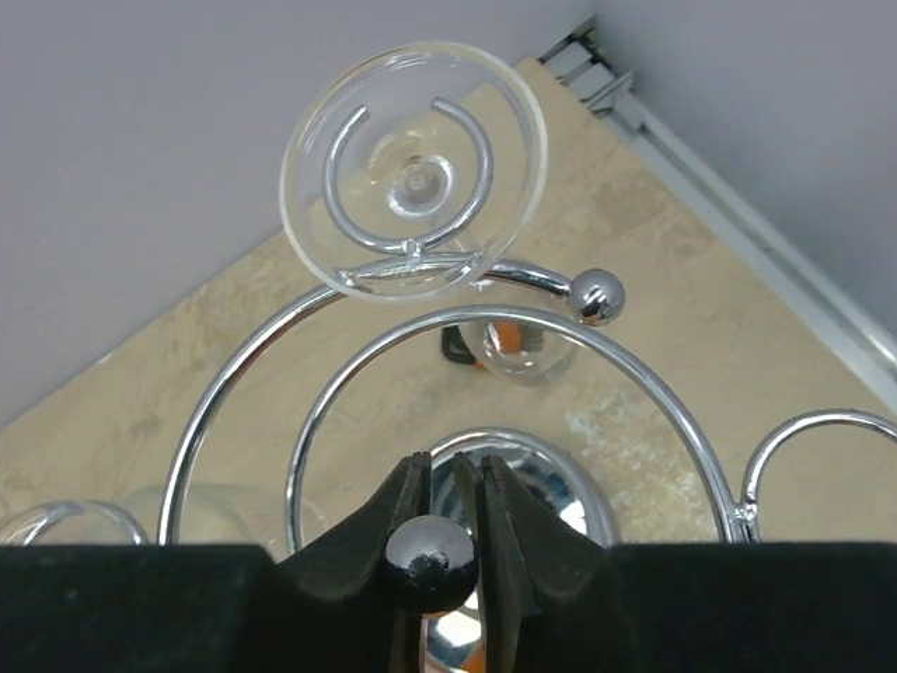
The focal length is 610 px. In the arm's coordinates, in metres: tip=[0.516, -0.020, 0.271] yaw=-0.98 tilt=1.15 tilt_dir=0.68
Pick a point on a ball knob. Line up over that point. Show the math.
Ball knob: at (430, 560)
Where the gripper would land: (536, 514)
Gap right in the picture ~ 0.008 m (as if seen from straight overhead; perspective puts the point's pixel left of the landing spot)
Gap up in the picture ~ -0.024 m
Picture right, in the arm's axes = (cos(yaw), sin(yaw)) = (cos(-0.98), sin(-0.98)) = (0.557, -0.830)
Picture up, in the arm's axes = (-sin(yaw), cos(yaw)) = (0.830, 0.557)
Move = gap right * picture right + gap up * picture up = 0.008 * (0.557, -0.830) + (-0.024) * (0.830, 0.557) = (-0.015, -0.020) m
New position = tip + move = (0.516, -0.020) + (-0.015, -0.020) = (0.501, -0.040) m
Length of the move = sqrt((-0.015)**2 + (-0.020)**2) = 0.025 m
Lined up before moving (within 0.02 m)? 0.025 >= 0.02, so no
